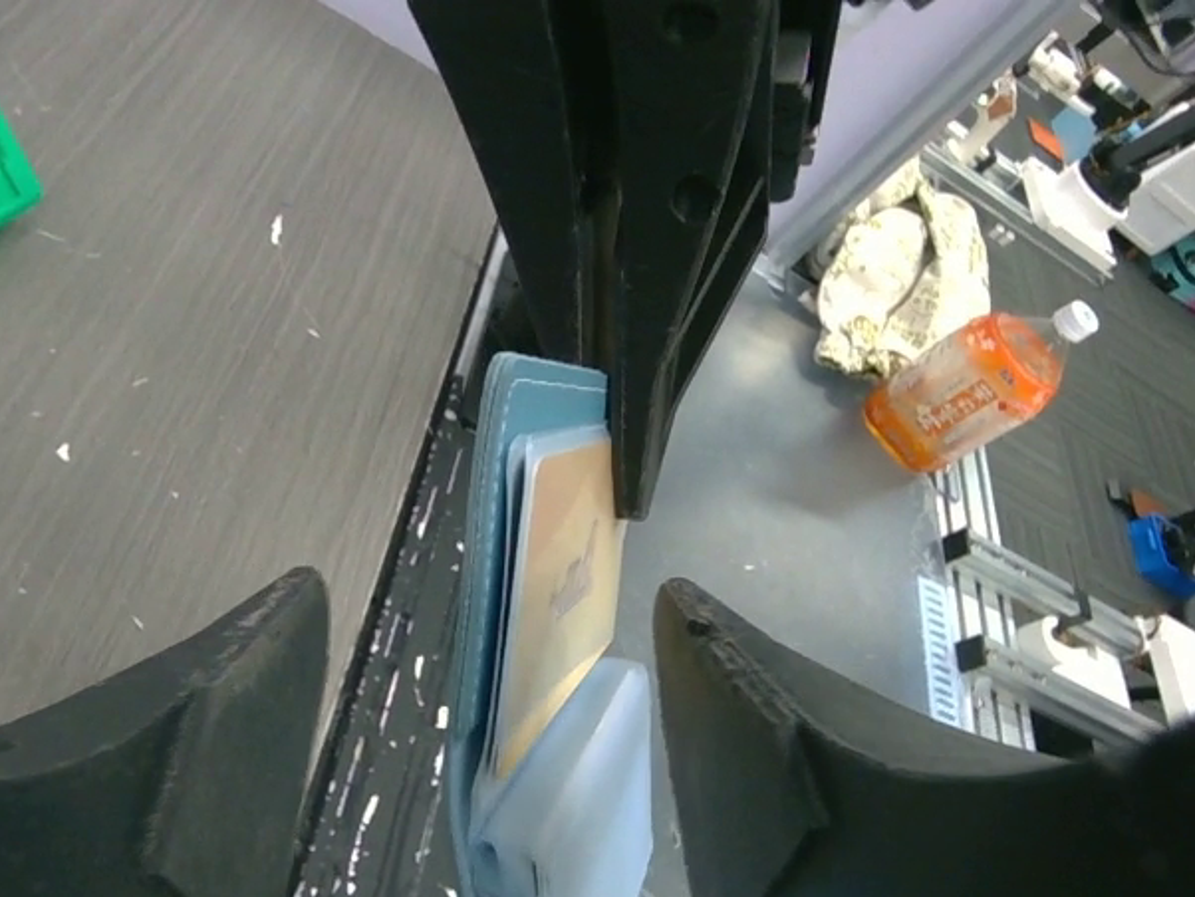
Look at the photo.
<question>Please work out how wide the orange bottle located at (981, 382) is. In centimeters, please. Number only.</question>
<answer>9.8</answer>
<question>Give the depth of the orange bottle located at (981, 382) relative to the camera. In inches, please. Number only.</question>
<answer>29.5</answer>
